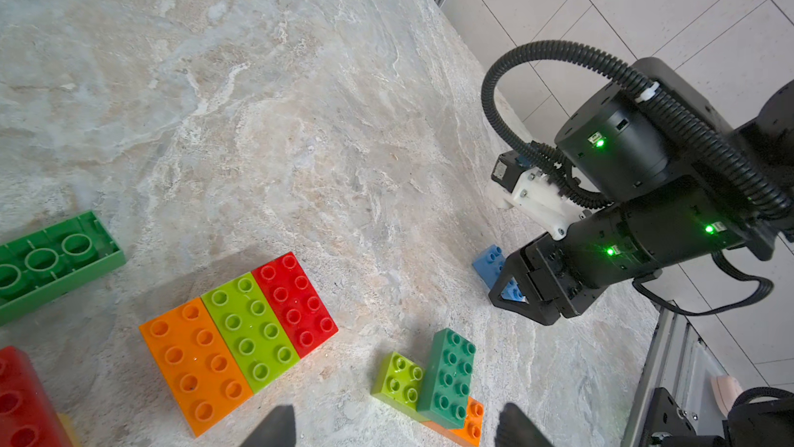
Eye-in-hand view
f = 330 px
L/R of the upturned green brick at pixel column 32, row 267 w.r.t. gripper: Left
